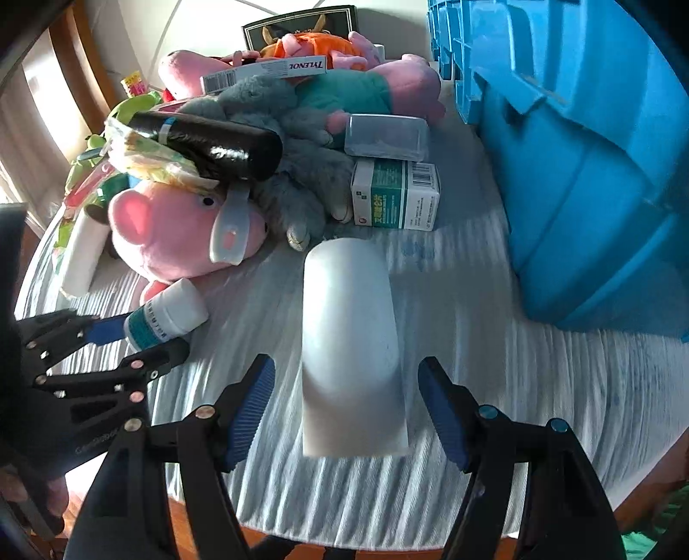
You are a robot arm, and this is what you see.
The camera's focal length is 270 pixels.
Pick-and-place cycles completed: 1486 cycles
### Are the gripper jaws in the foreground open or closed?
The gripper jaws in the foreground are open.

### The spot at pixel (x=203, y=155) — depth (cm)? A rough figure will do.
approx. 12 cm

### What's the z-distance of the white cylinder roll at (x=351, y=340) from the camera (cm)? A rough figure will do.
approx. 10 cm

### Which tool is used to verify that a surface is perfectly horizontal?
A spirit level

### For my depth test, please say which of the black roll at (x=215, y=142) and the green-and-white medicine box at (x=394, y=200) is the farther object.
the green-and-white medicine box

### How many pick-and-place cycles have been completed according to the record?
1486 cycles

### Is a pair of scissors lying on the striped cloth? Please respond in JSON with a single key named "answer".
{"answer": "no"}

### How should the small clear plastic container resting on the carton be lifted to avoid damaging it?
Gently, by its opposite sides

